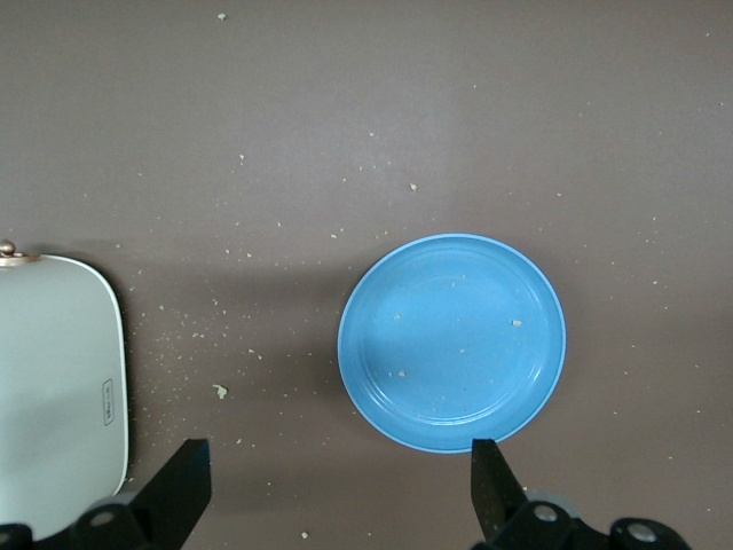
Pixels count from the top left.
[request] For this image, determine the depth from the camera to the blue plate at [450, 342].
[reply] 0.404m
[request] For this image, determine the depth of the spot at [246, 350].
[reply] 0.404m
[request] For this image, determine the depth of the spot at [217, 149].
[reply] 0.376m
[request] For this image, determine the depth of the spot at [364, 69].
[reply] 0.371m
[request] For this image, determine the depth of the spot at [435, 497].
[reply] 0.435m
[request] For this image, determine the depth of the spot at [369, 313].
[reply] 0.393m
